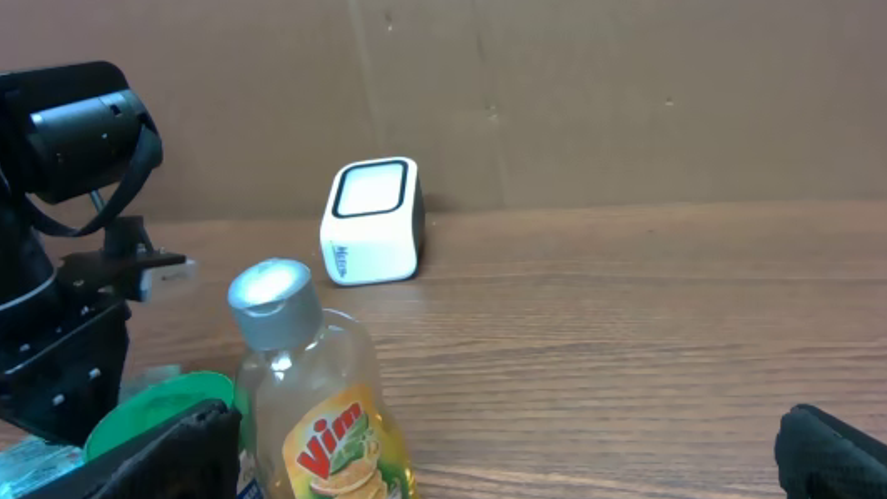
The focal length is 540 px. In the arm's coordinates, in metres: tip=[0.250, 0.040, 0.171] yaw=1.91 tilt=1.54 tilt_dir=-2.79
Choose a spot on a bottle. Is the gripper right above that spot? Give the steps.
Bottle: at (319, 431)
Going straight down, the gripper lands: below the image
Offset right in the image ≈ -0.094 m
Offset up in the image ≈ 0.091 m
Image right, in the arm's axes = (cos(yaw), sin(yaw)) = (cos(1.91), sin(1.91)) = (-0.333, 0.943)
Image up, in the arm's axes = (-sin(yaw), cos(yaw)) = (-0.943, -0.333)
Move = offset right * image right + offset up * image up = -0.094 * (-0.333, 0.943) + 0.091 * (-0.943, -0.333) = (-0.055, -0.119) m
Target = tip + move = (0.250, 0.040) + (-0.055, -0.119) = (0.195, -0.079) m
Length of the move = sqrt((-0.055)^2 + (-0.119)^2) = 0.131 m
Lined up (within 0.02 m)? 0.131 >= 0.02, so no
